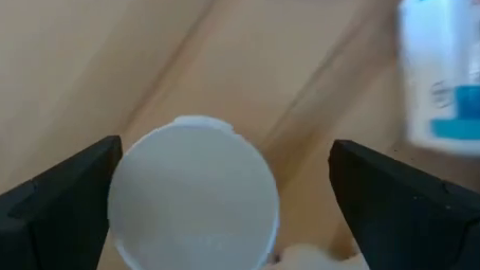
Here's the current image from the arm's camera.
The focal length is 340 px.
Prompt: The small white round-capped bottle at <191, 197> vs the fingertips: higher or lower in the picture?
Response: lower

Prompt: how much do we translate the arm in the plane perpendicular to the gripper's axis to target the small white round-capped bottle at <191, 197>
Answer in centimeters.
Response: 1.1 cm to the left, 0.1 cm down

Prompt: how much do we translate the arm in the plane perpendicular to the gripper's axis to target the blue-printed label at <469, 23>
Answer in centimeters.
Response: 7.8 cm to the right, 3.9 cm up

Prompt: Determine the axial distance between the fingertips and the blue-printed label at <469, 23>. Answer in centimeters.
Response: 1.2 cm

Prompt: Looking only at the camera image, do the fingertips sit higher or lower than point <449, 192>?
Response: higher

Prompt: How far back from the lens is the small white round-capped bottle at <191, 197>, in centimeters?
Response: 8.9 cm

